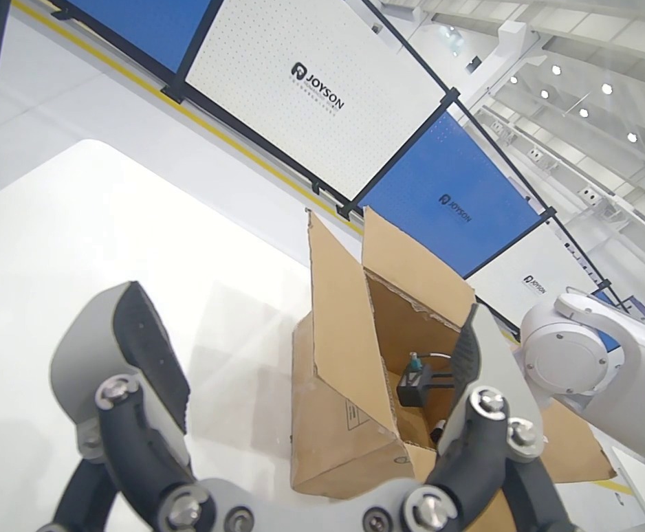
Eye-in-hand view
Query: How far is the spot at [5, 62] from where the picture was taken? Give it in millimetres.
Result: I'd say 1316 mm.
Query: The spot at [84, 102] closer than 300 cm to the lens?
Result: Yes.
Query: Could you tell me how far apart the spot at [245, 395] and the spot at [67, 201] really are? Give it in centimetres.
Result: About 33.0 cm, straight-line.
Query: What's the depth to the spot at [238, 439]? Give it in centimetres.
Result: Somewhere near 34.6 cm.
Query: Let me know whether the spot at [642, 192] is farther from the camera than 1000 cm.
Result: No.
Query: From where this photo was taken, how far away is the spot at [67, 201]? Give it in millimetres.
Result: The camera is 394 mm from the spot at [67, 201].
